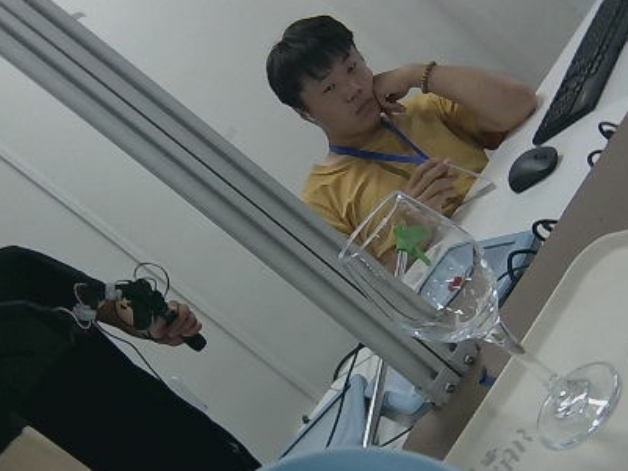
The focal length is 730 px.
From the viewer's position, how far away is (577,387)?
499 millimetres

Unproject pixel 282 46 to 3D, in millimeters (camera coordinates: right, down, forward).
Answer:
(-65, -395, 1542)

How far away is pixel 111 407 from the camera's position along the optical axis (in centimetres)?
146.6

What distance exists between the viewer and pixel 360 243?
472 mm

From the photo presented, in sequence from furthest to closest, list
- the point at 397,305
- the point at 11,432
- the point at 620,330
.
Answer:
the point at 11,432 → the point at 620,330 → the point at 397,305

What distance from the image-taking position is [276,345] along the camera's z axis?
8.364 ft

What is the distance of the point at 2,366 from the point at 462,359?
787 mm

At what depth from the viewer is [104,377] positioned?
4.934 feet

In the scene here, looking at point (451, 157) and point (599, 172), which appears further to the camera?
point (451, 157)

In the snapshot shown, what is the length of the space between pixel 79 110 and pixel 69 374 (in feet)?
3.177

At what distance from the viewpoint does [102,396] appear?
57.91 inches

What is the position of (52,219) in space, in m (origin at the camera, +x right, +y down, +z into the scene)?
(-0.859, -0.051, 2.394)

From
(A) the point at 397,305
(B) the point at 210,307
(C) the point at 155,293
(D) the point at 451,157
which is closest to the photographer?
(A) the point at 397,305

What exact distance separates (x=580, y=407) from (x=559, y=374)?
2.30 inches

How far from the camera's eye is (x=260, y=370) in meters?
2.542

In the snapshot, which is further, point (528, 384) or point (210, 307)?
point (210, 307)

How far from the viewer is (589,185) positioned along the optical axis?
0.747 metres

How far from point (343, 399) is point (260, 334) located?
142.5 cm

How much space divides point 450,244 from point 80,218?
213.7 centimetres

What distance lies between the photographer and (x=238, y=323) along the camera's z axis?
2.520 m

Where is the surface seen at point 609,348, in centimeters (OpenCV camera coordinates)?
(21.2, 8.1, 51.9)

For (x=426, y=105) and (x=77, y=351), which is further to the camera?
(x=426, y=105)

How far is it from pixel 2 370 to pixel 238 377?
142.8cm
